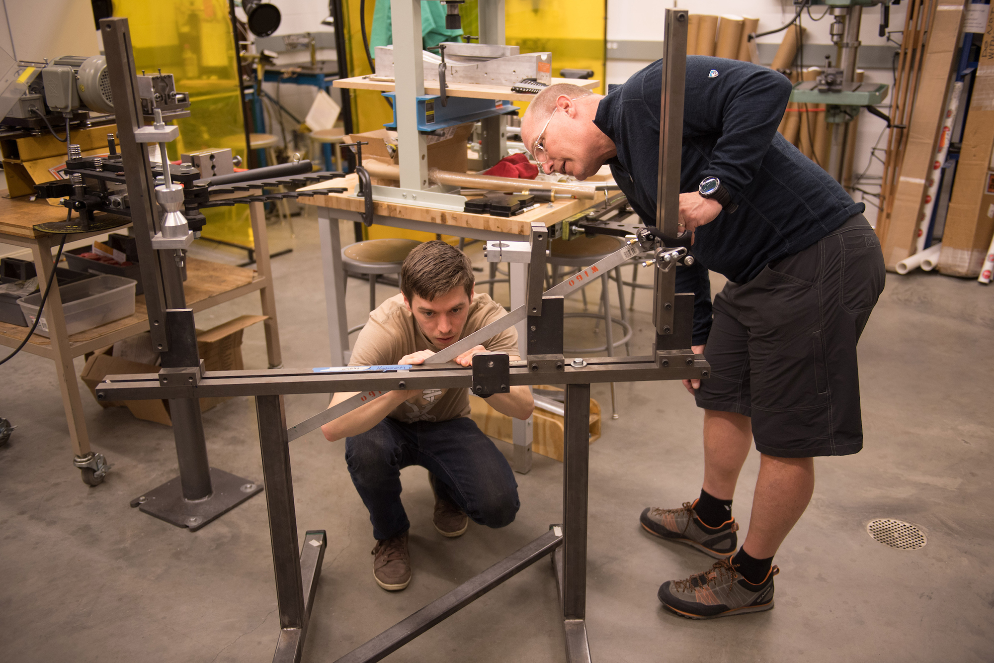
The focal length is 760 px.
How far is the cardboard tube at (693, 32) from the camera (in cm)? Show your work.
Edges: (694, 14), (692, 54)
Real size: about 23.5 cm
Size in the image = sqrt((694 - 692)^2 + (54 - 14)^2) = 40 px
Depth = focal length * real size / size in the image = 760 * 23.5 / 40 = 446.5 cm
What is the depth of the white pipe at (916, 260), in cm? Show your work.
Edges: (895, 268), (941, 247)
Real size: about 26.7 cm
Size in the image = sqrt((941 - 895)^2 + (268 - 247)^2) = 51 px
Depth = focal length * real size / size in the image = 760 * 26.7 / 51 = 397.9 cm
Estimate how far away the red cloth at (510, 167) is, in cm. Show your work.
Edges: (484, 170), (537, 175)
Real size: about 17.8 cm
Size in the image = sqrt((537 - 484)^2 + (175 - 170)^2) = 53 px
Depth = focal length * real size / size in the image = 760 * 17.8 / 53 = 255.2 cm
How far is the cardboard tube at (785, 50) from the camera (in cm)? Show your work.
Edges: (798, 25), (778, 71)
Real size: about 27.7 cm
Size in the image = sqrt((798 - 778)^2 + (71 - 25)^2) = 50 px
Depth = focal length * real size / size in the image = 760 * 27.7 / 50 = 421.0 cm
